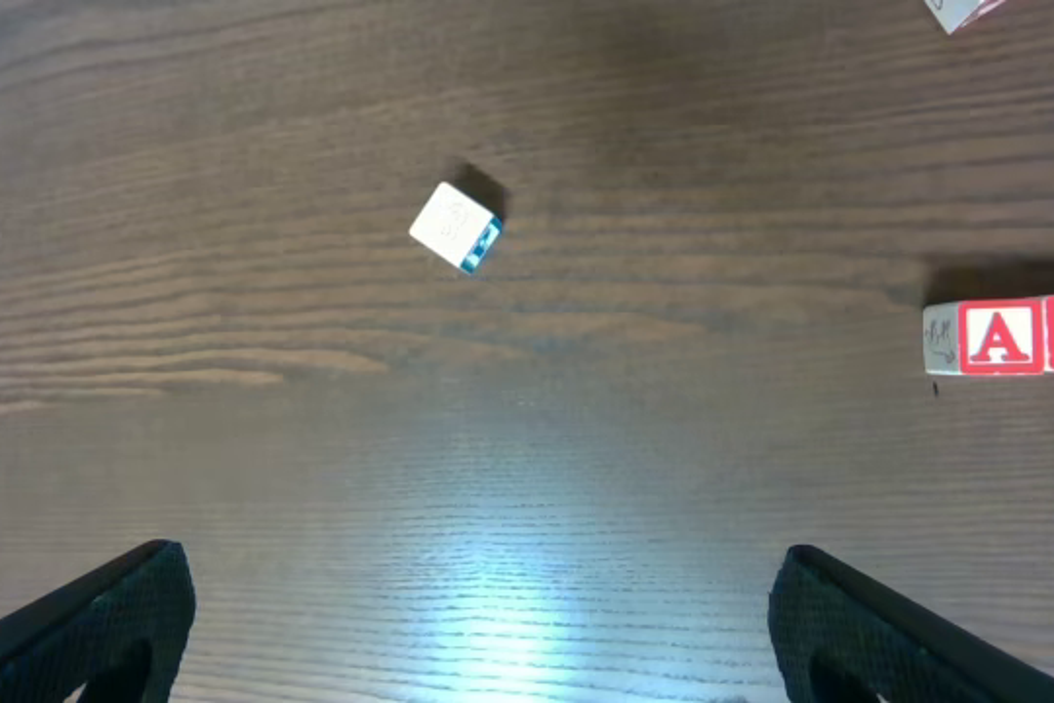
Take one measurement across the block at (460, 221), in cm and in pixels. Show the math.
Physical size: about 3.0 cm
Opposite edges: (438, 255), (474, 201)
Size in pixels = sqrt((474 - 438)^2 + (255 - 201)^2) = 65 px
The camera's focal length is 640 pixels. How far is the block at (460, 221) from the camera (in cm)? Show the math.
Distance = focal length * physical size / size in pixels = 640 * 3.0 / 65 = 29.5 cm
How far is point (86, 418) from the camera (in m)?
0.375
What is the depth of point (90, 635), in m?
0.072
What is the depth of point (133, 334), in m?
0.369
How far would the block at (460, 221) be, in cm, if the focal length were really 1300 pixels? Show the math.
Distance = focal length * physical size / size in pixels = 1300 * 3.0 / 65 = 60.0 cm
